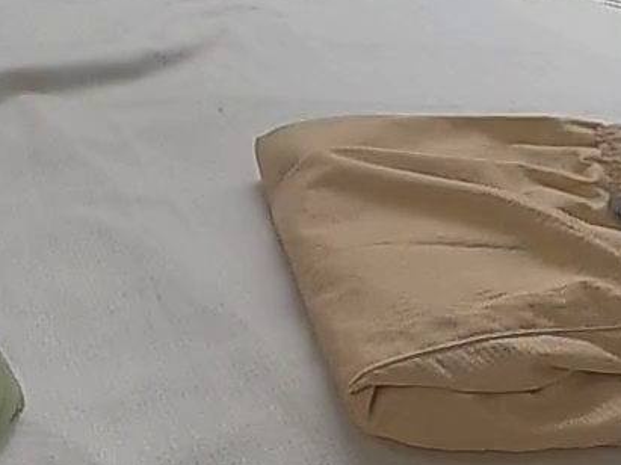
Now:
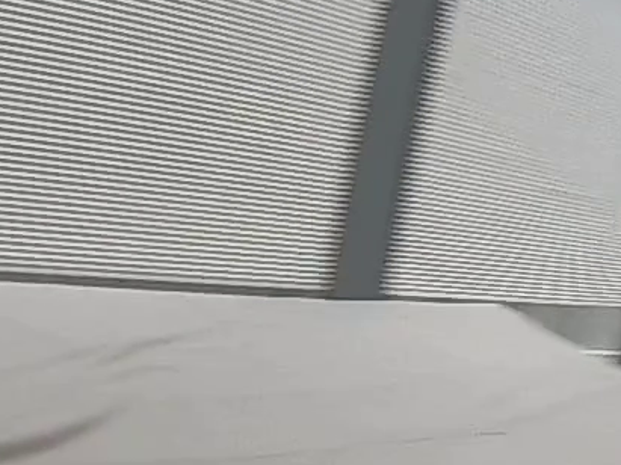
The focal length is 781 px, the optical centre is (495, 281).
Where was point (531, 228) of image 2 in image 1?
out of view
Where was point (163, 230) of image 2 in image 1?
out of view
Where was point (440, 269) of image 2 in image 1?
out of view
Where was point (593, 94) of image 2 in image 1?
out of view
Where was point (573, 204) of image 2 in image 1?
out of view
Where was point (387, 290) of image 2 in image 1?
out of view
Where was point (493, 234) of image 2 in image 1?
out of view
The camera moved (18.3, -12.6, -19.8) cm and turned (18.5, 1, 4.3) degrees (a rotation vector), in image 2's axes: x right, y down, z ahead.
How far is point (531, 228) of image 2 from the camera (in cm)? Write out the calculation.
In image 1: out of view, so can't triangulate
Depth by eye ~ 209.5 cm
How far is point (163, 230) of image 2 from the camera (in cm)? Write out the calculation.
In image 1: out of view, so can't triangulate
Depth by eye ~ 150.5 cm
